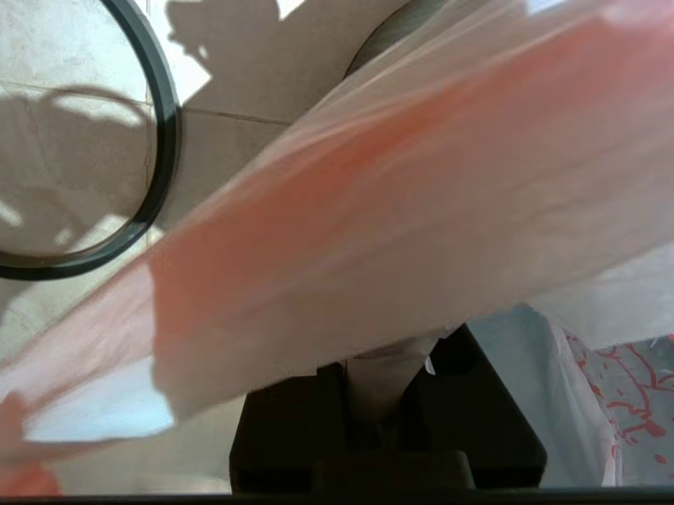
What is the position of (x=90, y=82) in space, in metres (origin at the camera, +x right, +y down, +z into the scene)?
(-0.171, -0.118, 0.308)

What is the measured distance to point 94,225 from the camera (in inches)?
13.80

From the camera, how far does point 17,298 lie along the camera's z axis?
1.236 ft

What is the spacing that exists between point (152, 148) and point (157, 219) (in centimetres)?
5.5

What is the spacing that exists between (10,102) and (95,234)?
109 mm

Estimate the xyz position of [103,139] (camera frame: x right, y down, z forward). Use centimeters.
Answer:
(-17.0, -8.2, 32.4)

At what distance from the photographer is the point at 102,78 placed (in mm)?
307

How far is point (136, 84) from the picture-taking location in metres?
0.310

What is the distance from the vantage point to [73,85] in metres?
0.307

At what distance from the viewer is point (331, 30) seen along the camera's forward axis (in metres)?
0.307

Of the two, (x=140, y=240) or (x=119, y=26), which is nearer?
(x=119, y=26)

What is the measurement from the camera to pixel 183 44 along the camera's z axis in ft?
0.995

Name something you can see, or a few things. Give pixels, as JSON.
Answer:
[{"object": "pink band", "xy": [421, 197]}]

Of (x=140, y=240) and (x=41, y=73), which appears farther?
(x=140, y=240)

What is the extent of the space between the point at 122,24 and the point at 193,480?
437mm

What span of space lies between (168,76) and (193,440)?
1.140ft

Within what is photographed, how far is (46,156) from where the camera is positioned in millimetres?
326
